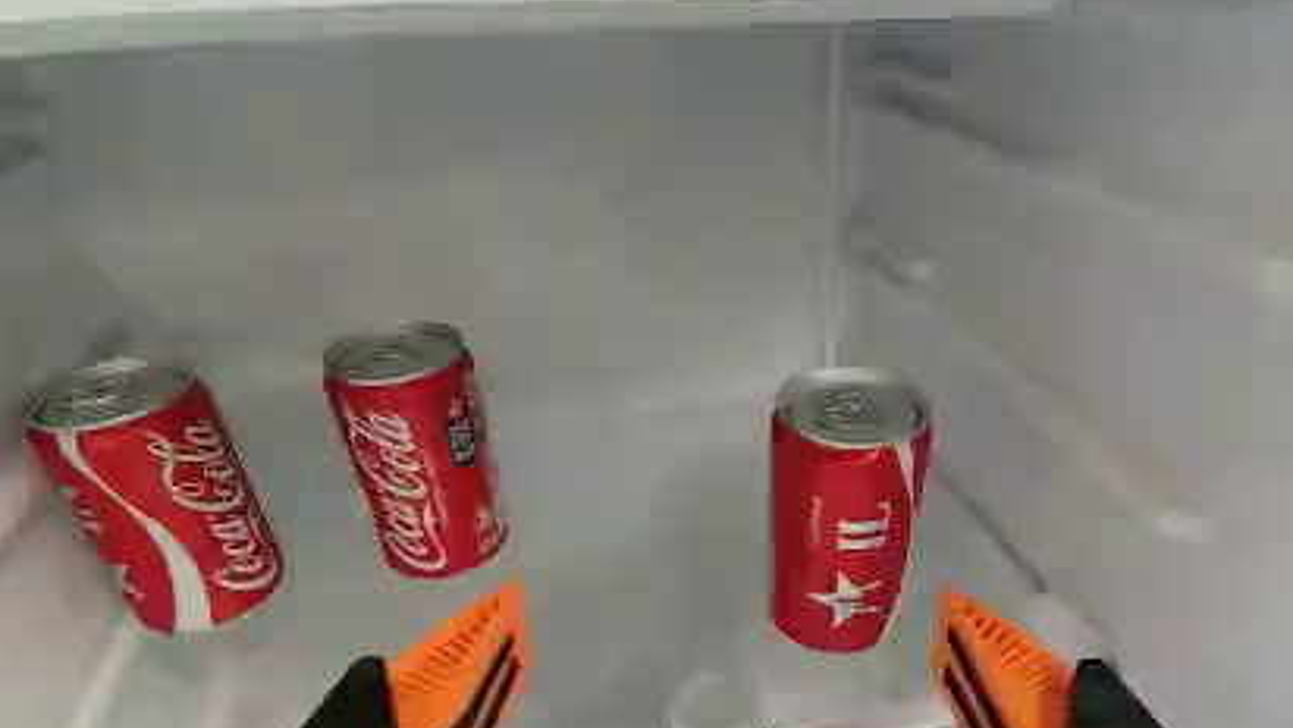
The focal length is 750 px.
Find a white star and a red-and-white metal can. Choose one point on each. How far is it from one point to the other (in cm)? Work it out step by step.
White star: pixel (845, 597), depth ≈ 28.4 cm
Red-and-white metal can: pixel (158, 497), depth ≈ 27.5 cm
Difference in the image plane ≈ 25.8 cm
Depth difference = 28.4 - 27.5 = 0.9 cm
Total distance = √(difference in the image plane² + depth difference²) = √(25.8² + 0.9²) = 25.8 cm
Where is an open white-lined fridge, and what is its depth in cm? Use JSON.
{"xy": [575, 161], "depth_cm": 40.1}
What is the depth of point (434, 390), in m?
0.29
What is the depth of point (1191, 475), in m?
0.25
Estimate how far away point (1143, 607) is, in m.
0.28
